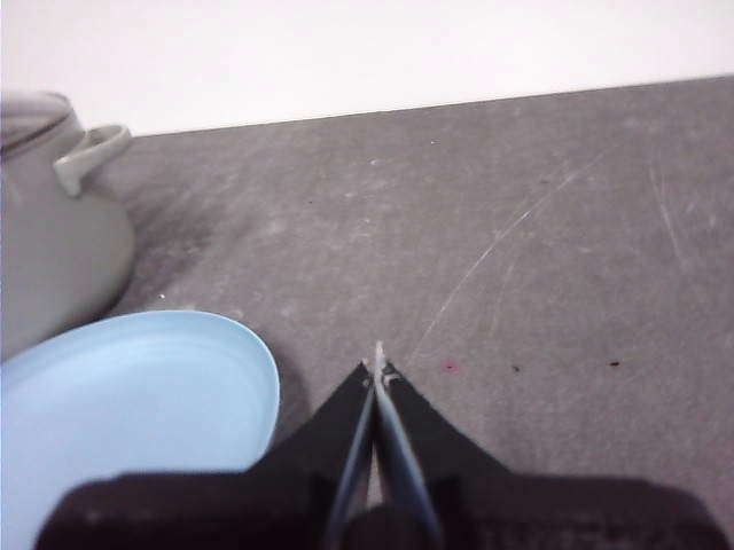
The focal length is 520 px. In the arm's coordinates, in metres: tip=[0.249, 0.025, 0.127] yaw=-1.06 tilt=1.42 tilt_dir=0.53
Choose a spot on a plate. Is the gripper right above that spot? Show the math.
Plate: at (125, 413)
Where the gripper would land: below the image
Error right in the image ≈ -0.156 m
Error up in the image ≈ 0.113 m
Image right, in the arm's axes = (cos(yaw), sin(yaw)) = (cos(-1.06), sin(-1.06)) = (0.489, -0.872)
Image up, in the arm's axes = (-sin(yaw), cos(yaw)) = (0.872, 0.489)
Move = error right * image right + error up * image up = -0.156 * (0.489, -0.872) + 0.113 * (0.872, 0.489) = (0.022, 0.191) m
New position = tip + move = (0.249, 0.025) + (0.022, 0.191) = (0.271, 0.216) m
Length of the move = sqrt(0.022^2 + 0.191^2) = 0.192 m
Lined up (within 0.02 m)? 0.192 >= 0.02, so no
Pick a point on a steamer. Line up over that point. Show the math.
Steamer: at (52, 218)
Where the gripper would land: below the image
Error right in the image ≈ -0.208 m
Error up in the image ≈ 0.197 m
Image right, in the arm's axes = (cos(yaw), sin(yaw)) = (cos(-1.06), sin(-1.06)) = (0.489, -0.872)
Image up, in the arm's axes = (-sin(yaw), cos(yaw)) = (0.872, 0.489)
Move = error right * image right + error up * image up = -0.208 * (0.489, -0.872) + 0.197 * (0.872, 0.489) = (0.070, 0.278) m
New position = tip + move = (0.249, 0.025) + (0.070, 0.278) = (0.319, 0.303) m
Length of the move = sqrt(0.070^2 + 0.278^2) = 0.287 m
Lined up before the move (within 0.02 m)? 0.287 >= 0.02, so no
